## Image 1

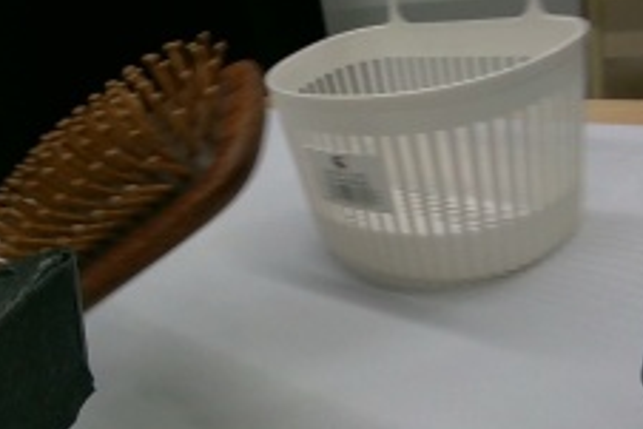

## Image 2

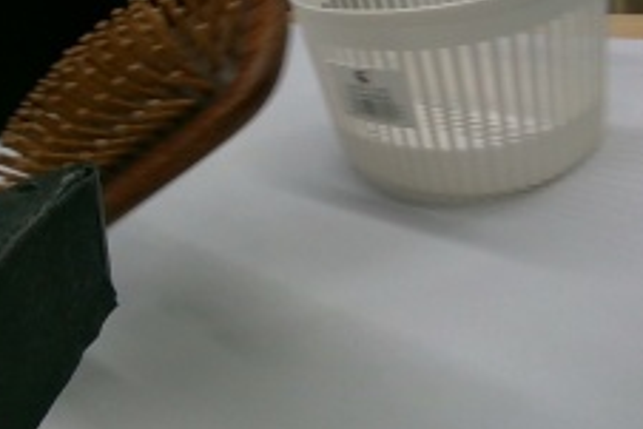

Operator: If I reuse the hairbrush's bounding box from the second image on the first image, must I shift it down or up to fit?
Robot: down
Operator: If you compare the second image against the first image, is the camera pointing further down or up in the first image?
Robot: up
